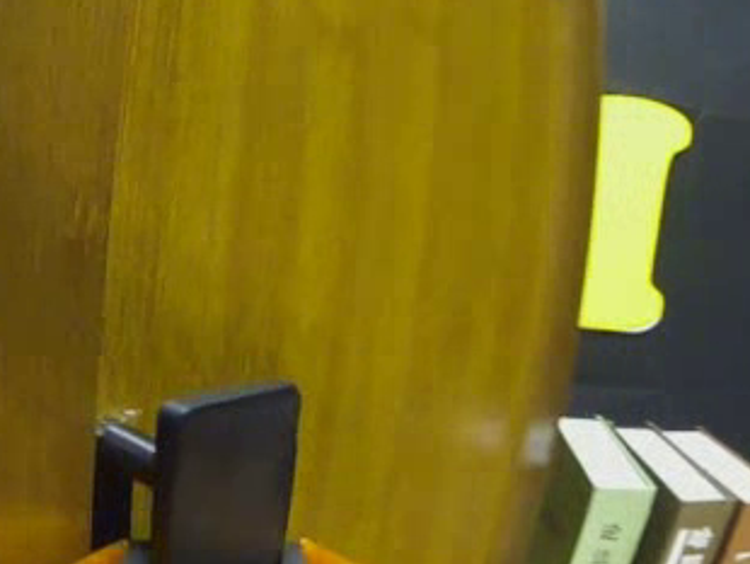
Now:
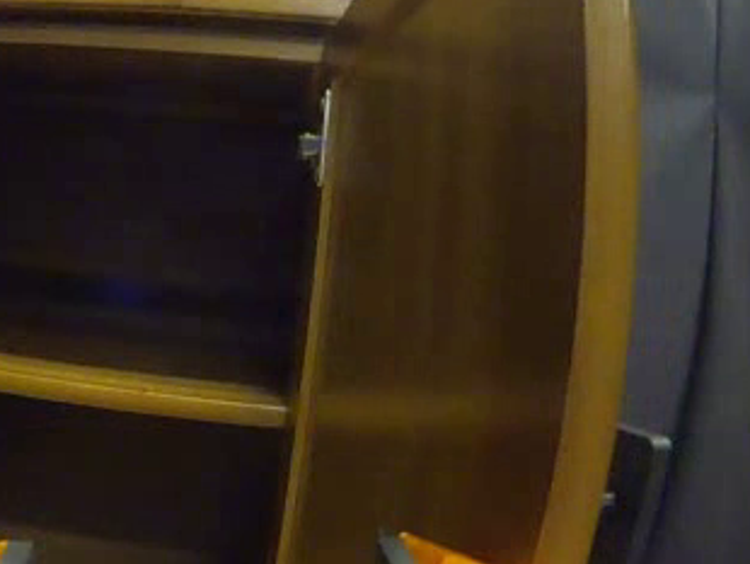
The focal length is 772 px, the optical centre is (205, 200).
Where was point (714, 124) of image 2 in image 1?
out of view
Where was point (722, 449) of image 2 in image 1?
out of view
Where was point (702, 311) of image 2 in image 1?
out of view
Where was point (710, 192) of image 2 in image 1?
out of view
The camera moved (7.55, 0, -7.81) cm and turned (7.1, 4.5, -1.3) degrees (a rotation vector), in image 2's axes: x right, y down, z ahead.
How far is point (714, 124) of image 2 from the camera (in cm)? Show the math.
Match in image 1: out of view, so can't triangulate
Estimated depth ≈ 94.6 cm
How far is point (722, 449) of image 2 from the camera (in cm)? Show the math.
Match in image 1: out of view, so can't triangulate
Estimated depth ≈ 83.4 cm
